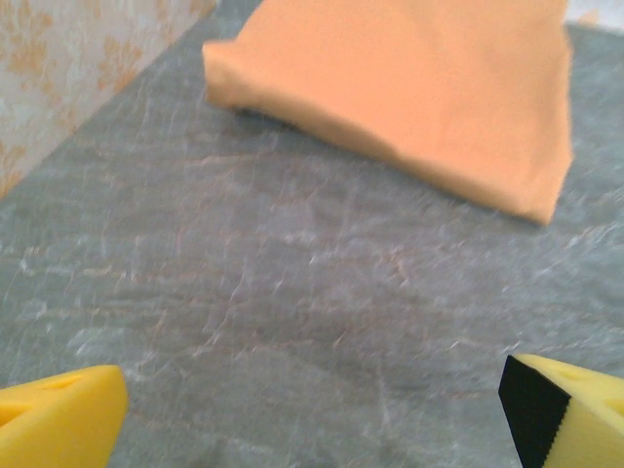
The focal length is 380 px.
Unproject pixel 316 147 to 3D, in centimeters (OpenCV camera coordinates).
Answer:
(0.6, -5.6, 24.6)

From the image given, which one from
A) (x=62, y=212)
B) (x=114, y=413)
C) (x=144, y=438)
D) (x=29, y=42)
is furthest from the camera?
(x=29, y=42)

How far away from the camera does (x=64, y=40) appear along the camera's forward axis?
272 mm

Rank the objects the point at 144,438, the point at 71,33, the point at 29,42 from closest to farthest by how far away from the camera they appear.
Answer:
the point at 144,438, the point at 29,42, the point at 71,33

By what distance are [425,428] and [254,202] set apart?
141 millimetres

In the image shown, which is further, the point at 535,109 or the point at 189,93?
the point at 189,93

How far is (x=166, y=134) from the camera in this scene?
0.828 feet

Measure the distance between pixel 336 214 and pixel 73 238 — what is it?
0.144 m

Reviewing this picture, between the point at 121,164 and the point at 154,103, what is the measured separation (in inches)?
2.33

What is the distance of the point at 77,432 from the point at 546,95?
27.5cm

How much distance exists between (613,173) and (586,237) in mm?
61

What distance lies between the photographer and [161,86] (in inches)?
11.09

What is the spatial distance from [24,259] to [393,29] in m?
0.263

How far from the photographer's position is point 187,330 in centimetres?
17.8

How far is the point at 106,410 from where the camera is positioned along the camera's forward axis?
0.087m

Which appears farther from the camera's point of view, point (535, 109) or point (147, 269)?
point (535, 109)

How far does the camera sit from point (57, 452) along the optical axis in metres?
0.071

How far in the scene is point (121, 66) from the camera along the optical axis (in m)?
0.322

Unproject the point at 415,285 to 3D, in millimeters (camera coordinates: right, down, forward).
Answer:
(54, 25, 192)

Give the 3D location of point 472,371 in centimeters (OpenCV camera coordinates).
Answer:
(7.3, 6.1, 16.9)

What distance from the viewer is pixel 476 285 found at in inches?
7.57

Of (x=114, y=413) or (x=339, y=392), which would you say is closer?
(x=114, y=413)

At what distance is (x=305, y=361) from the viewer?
0.171 meters
